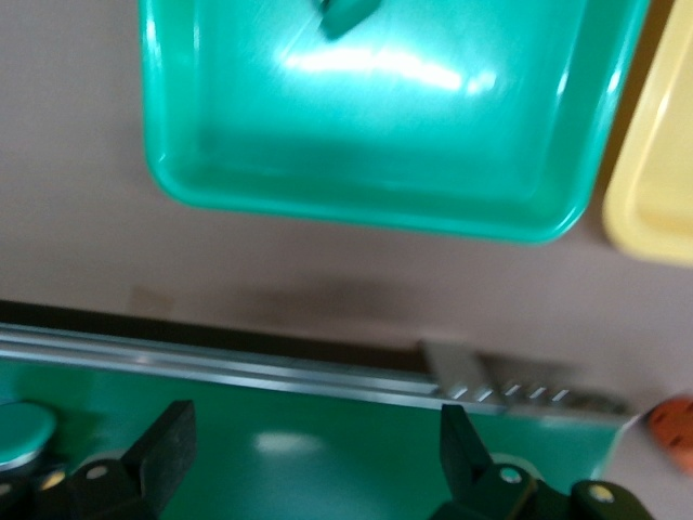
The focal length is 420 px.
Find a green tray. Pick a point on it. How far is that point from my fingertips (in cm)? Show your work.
Where the fingertips would meet: at (321, 414), depth ≈ 16.4 cm
Green tray: at (444, 116), depth ≈ 24.7 cm
Forward = object depth − fingertip depth = 24.7 − 16.4 = 8.3 cm
Right of the fingertips ≈ 6.7 cm
Down from the fingertips ≈ -14.5 cm
Straight-line distance = √(forward² + right² + down²) = √(8.3² + 6.7² + (-14.5)²) = 18.0 cm
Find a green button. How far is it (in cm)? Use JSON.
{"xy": [27, 425], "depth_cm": 23.3}
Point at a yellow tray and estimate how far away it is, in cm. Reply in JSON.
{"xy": [648, 205], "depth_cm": 26.2}
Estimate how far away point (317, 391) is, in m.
0.23
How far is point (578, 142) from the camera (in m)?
0.23
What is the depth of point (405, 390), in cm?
24.2
